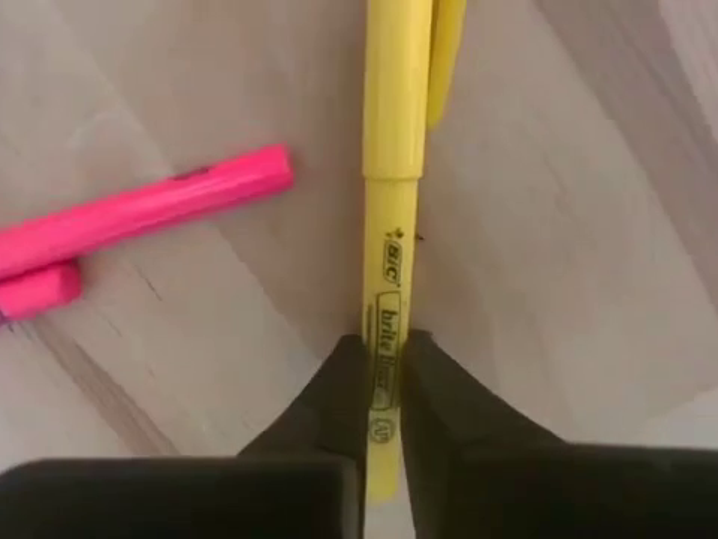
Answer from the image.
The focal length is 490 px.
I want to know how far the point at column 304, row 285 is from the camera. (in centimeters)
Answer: 10
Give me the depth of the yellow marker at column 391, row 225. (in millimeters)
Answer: 88
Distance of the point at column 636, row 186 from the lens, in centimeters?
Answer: 9
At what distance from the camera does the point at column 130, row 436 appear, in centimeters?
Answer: 11
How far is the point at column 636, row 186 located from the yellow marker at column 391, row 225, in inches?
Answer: 2
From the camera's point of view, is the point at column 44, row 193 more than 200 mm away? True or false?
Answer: False
